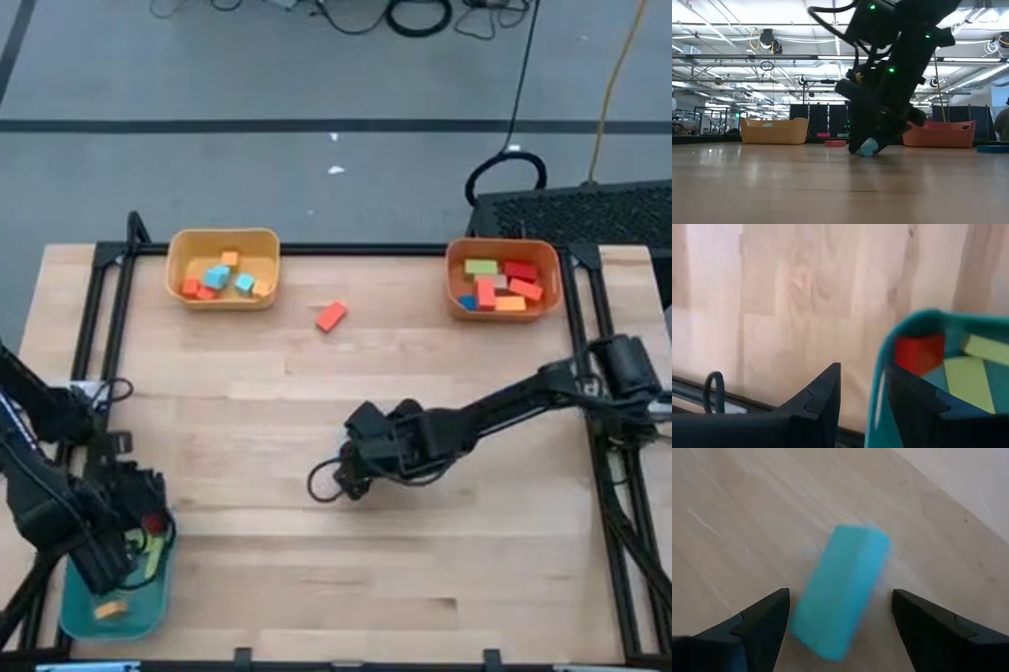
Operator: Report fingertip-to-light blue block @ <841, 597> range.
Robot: 15 mm from the fingertips.
